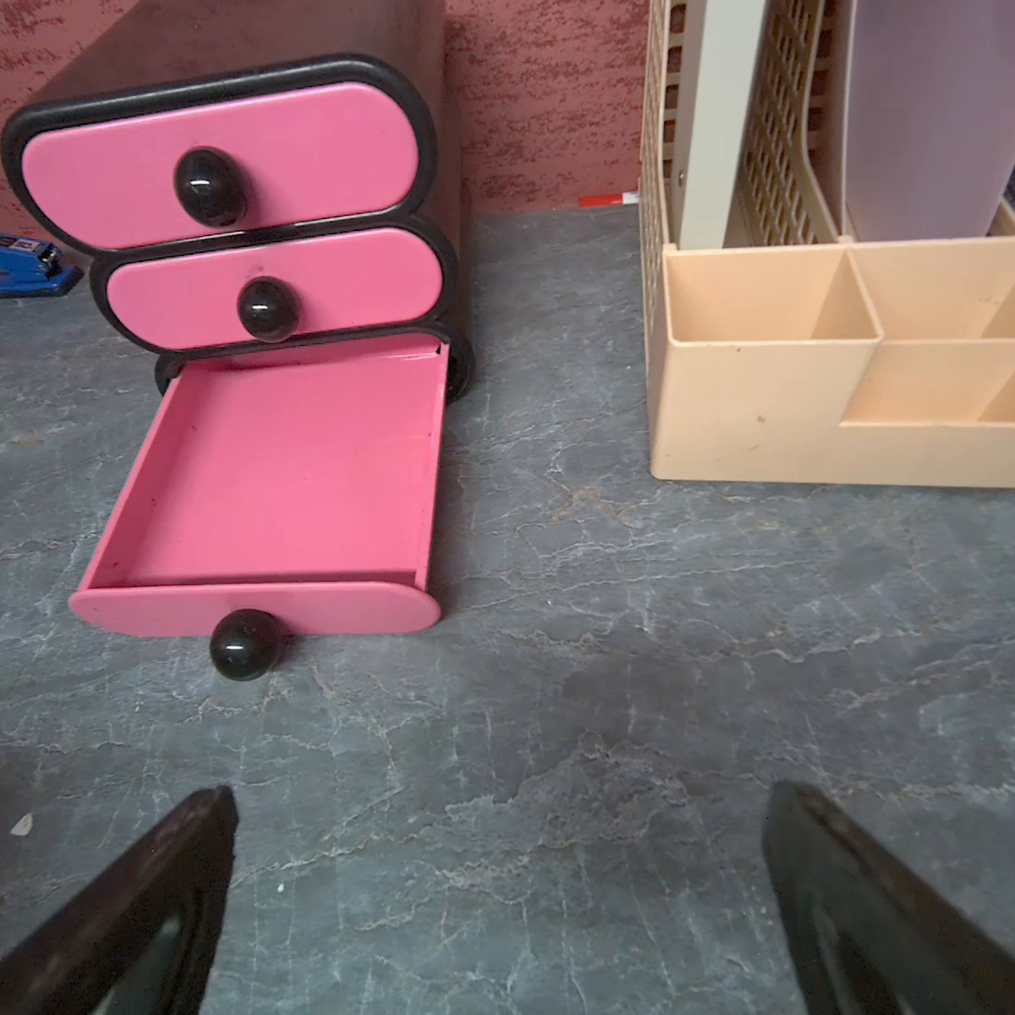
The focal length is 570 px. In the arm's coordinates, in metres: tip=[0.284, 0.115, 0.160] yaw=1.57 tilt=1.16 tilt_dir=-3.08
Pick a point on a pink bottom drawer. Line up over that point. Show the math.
Pink bottom drawer: pixel (280, 492)
Spot straight below the gripper: (552, 921)
Gap right in the picture ~ -0.145 m
Gap up in the picture ~ 0.193 m
Picture right, in the arm's axes = (cos(yaw), sin(yaw)) = (cos(1.57), sin(1.57)) = (0.001, 1.000)
Picture up, in the arm's axes = (-sin(yaw), cos(yaw)) = (-1.000, 0.001)
Move = gap right * picture right + gap up * picture up = -0.145 * (0.001, 1.000) + 0.193 * (-1.000, 0.001) = (-0.193, -0.145) m
Goal = tip + move = (0.284, 0.115) + (-0.193, -0.145) = (0.091, -0.030) m
Distance to move = sqrt((-0.193)**2 + (-0.145)**2) = 0.241 m
Lined up already (within 0.02 m)? 0.241 >= 0.02, so no
